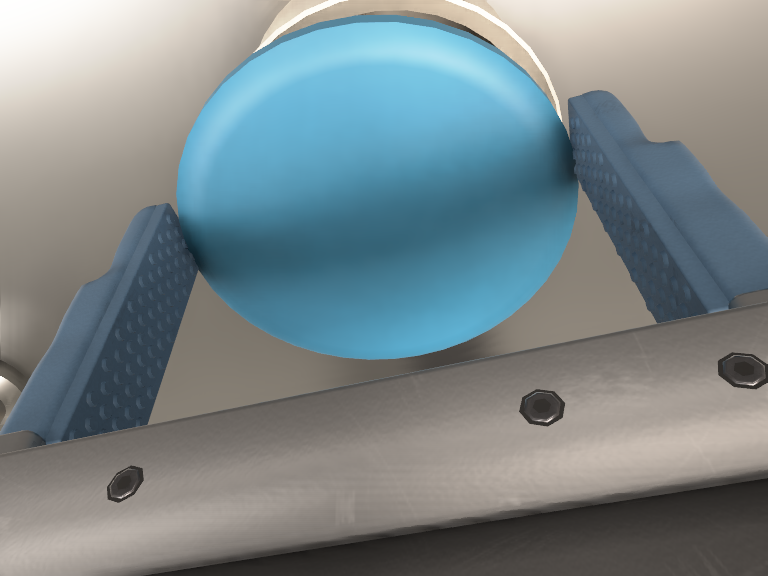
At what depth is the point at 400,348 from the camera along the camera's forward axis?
0.183m

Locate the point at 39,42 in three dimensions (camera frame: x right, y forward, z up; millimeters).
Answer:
(-115, 192, 82)

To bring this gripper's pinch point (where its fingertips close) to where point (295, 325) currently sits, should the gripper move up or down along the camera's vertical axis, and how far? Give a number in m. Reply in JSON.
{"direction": "down", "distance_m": 0.039}

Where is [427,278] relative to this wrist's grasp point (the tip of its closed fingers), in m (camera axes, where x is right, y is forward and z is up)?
(0.017, 0.012, -0.025)

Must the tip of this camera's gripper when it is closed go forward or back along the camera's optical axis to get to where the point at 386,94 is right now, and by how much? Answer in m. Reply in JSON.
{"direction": "back", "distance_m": 0.024}

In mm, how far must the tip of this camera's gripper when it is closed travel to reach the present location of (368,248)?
17

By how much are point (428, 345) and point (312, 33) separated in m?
0.099

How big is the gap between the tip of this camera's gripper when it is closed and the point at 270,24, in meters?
0.078

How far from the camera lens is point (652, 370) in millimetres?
62

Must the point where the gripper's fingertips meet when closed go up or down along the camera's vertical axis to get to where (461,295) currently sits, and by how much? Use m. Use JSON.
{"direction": "down", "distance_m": 0.030}

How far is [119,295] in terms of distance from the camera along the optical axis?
0.413 ft

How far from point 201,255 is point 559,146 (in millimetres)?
97

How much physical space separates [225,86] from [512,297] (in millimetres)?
97

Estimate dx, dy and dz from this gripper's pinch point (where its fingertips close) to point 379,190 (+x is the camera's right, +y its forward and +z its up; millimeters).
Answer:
(3, -8, -3)

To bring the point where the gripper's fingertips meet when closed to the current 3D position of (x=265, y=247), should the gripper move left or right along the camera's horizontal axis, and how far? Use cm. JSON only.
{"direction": "left", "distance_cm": 2.8}

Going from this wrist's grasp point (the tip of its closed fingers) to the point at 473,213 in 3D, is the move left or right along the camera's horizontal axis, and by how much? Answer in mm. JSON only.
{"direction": "right", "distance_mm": 27}

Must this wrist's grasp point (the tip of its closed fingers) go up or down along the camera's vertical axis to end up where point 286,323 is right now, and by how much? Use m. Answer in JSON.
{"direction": "down", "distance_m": 0.038}

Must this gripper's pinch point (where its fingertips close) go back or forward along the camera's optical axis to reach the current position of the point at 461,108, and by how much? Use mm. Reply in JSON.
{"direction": "back", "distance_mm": 22}

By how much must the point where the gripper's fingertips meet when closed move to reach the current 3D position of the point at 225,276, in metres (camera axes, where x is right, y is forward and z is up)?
(-0.040, 0.009, -0.024)

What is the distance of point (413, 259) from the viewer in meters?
0.159
